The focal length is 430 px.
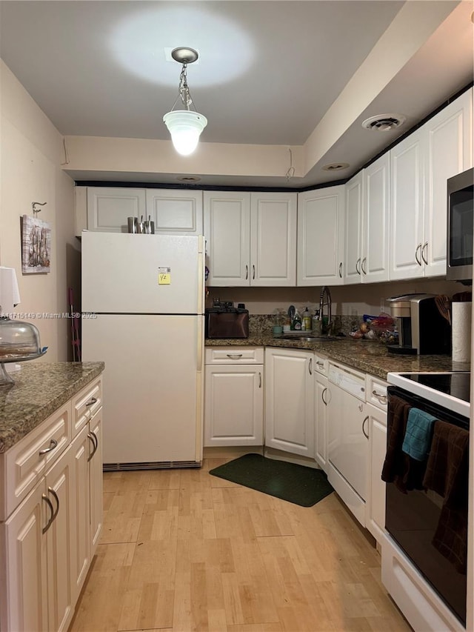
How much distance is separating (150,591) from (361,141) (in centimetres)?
257

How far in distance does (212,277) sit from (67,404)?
7.31 feet

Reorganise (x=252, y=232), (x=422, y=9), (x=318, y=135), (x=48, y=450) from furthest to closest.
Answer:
(x=252, y=232), (x=318, y=135), (x=422, y=9), (x=48, y=450)

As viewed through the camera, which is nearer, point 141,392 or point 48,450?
point 48,450

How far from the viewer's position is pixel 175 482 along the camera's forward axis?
2.90 meters

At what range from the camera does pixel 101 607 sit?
1.71m

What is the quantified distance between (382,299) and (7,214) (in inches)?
103

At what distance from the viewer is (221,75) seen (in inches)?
89.8

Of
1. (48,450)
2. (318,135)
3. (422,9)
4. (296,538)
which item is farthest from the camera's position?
(318,135)

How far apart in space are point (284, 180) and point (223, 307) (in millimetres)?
1112

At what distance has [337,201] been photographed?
3385mm

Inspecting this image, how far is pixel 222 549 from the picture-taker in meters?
2.13

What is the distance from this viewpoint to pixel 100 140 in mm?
3174

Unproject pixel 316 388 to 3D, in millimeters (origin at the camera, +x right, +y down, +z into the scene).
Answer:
(555, 506, 3010)

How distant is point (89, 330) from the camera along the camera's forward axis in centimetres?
300

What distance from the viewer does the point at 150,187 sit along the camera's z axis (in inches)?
138

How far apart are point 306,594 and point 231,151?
286cm

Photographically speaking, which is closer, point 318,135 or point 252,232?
point 318,135

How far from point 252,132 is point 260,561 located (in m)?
2.67

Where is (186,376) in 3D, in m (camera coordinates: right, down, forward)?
(-0.36, 0.44, 3.10)

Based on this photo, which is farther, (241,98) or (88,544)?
(241,98)

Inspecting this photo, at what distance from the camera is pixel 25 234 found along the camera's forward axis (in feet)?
7.84

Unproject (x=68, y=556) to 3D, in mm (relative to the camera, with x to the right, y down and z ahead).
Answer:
(-571, 815, 1462)
